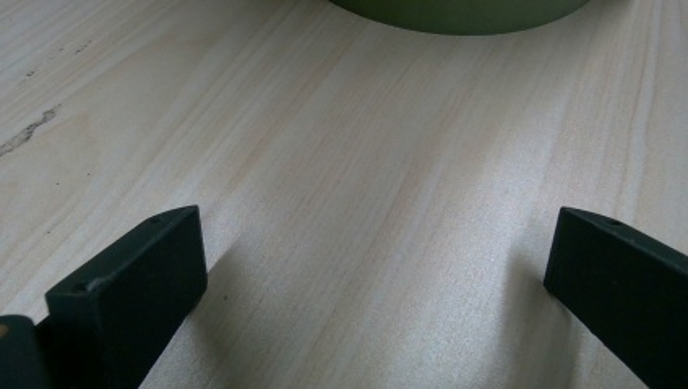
Q: At what distance from the camera does pixel [20, 305] appear?
Options: 2.4 centimetres | 9.3 centimetres | 4.8 centimetres
A: 9.3 centimetres
Q: Is pixel [309, 282] farther from the camera than pixel [203, 36]?
Options: No | Yes
A: No
Q: What is the distance between the camera and pixel [313, 119]?
Options: 25.6 centimetres | 12.2 centimetres | 5.8 centimetres | 53.9 centimetres
A: 12.2 centimetres
Q: Check which of pixel [106, 187] and pixel [364, 21] is farther from the camera.
Options: pixel [106, 187] | pixel [364, 21]
A: pixel [364, 21]
Q: is pixel [127, 65] further away than 30 centimetres from cam
Options: No | Yes
A: No
